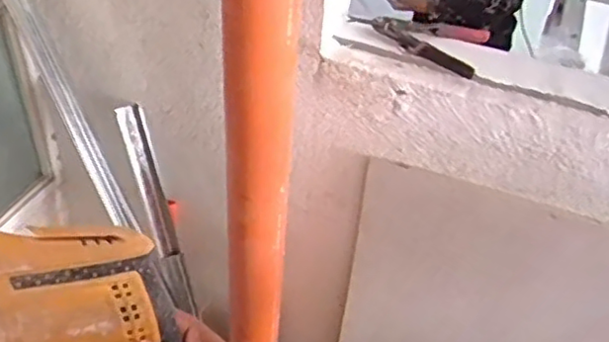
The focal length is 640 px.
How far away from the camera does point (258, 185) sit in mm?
1092

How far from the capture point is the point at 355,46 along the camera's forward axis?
108.4 cm

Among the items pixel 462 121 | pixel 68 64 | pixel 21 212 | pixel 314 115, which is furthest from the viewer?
pixel 21 212

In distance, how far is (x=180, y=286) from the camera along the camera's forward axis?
1.479m

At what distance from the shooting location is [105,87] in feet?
4.302

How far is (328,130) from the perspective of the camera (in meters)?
1.150

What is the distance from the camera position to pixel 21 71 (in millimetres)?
1349

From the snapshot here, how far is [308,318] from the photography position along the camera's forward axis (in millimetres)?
1421

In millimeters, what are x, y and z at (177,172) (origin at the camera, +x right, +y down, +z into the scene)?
(-275, 3, 1392)

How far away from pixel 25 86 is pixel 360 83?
0.763 m

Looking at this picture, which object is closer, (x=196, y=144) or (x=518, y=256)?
(x=518, y=256)

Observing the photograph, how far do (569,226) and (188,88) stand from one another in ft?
2.359

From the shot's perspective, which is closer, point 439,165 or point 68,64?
point 439,165

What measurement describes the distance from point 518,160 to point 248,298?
0.616 m

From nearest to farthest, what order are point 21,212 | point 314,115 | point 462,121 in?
point 462,121 < point 314,115 < point 21,212

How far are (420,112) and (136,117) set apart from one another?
603mm

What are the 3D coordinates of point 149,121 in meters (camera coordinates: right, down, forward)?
(-0.319, -0.103, 1.327)

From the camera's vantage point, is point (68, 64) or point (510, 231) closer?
point (510, 231)

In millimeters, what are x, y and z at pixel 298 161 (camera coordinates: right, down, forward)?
(-12, -18, 1225)

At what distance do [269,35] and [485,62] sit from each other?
37.7 cm

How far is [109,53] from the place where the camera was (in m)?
1.254

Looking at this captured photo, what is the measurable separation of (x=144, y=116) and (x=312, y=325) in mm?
583

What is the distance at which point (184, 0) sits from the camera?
43.59 inches
